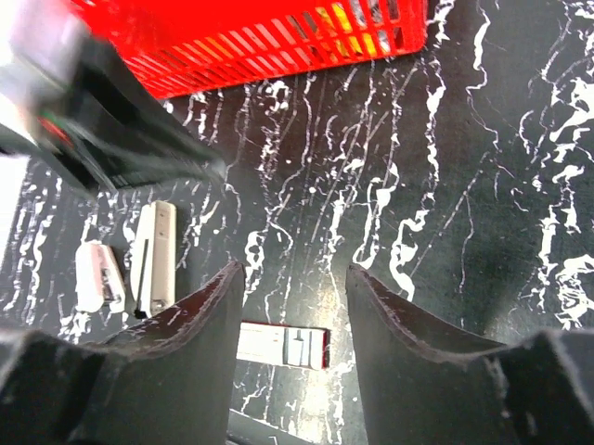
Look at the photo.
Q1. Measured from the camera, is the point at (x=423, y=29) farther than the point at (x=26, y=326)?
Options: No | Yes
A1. No

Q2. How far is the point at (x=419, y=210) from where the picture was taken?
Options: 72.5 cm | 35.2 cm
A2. 35.2 cm

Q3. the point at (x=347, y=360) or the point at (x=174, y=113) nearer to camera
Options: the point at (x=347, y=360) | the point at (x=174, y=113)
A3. the point at (x=347, y=360)

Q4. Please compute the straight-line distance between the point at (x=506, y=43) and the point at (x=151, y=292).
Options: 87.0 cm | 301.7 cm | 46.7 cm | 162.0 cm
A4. 46.7 cm

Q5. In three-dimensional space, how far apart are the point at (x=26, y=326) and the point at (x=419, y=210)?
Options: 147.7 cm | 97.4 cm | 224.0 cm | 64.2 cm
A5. 64.2 cm

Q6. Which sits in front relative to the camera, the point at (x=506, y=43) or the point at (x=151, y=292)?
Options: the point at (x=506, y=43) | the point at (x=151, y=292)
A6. the point at (x=506, y=43)

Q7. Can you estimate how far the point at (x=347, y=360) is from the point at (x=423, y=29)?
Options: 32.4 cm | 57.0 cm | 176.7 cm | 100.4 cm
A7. 32.4 cm

